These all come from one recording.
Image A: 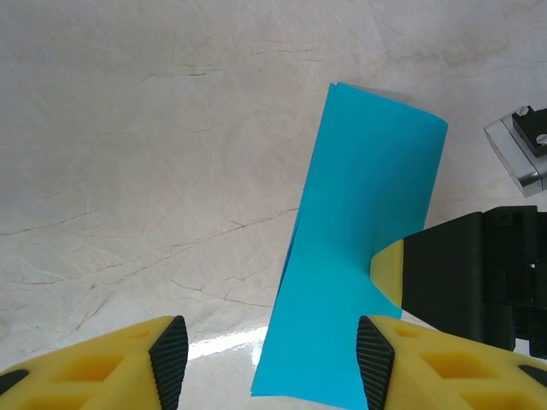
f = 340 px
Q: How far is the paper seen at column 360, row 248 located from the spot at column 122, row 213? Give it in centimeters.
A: 14.4
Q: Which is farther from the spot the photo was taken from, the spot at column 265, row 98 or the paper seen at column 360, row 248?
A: paper seen at column 360, row 248
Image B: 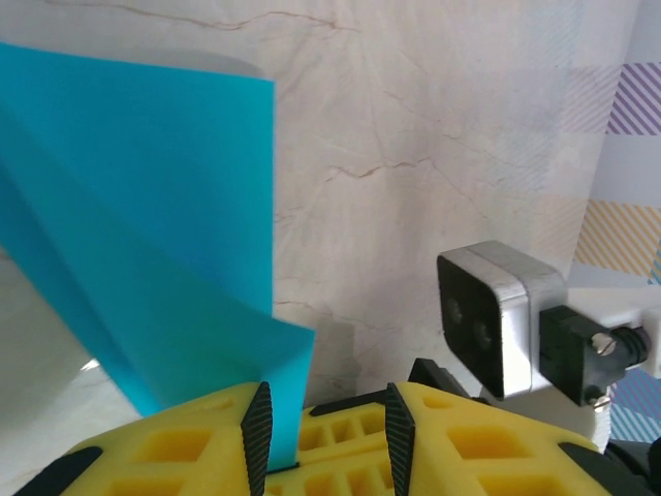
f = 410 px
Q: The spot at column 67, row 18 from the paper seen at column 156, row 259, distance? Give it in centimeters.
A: 5.1
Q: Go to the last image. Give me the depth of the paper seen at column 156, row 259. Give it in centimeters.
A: 9.6
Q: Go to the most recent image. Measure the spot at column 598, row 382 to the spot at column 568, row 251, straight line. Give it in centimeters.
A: 42.3
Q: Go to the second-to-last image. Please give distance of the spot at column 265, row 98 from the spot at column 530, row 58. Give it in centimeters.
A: 28.9
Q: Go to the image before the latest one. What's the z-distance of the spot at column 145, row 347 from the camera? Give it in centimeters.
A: 7.1
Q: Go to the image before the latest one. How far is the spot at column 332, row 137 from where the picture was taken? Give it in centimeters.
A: 20.5
